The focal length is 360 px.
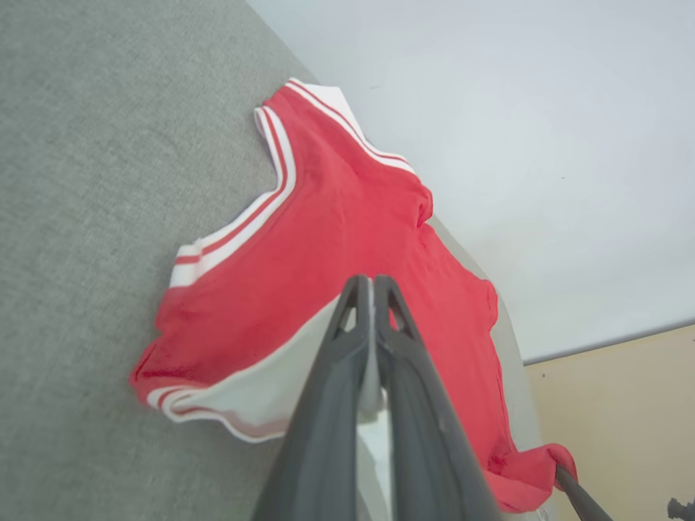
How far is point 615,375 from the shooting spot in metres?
1.113

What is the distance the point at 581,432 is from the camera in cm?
104.6

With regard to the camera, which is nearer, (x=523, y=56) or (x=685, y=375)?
(x=523, y=56)

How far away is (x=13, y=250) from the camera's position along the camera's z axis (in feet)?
0.415

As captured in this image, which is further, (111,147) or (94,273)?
(111,147)

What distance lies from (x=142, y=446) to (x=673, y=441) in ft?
4.469

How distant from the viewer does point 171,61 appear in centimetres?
22.9

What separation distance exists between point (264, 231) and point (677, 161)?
0.840 m

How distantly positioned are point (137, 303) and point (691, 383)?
1473 mm

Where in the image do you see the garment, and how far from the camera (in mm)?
(329, 239), 250 mm

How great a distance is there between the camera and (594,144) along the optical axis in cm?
62.8

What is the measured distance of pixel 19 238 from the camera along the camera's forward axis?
0.129m

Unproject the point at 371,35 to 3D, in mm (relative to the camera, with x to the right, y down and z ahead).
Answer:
(34, -322, 505)

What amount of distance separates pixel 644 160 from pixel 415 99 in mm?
475

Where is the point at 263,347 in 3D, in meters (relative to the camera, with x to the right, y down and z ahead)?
(-0.044, 0.046, 0.186)

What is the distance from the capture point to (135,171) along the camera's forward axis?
17.6 centimetres

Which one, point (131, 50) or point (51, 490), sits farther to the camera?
point (131, 50)

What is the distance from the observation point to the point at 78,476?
119 millimetres
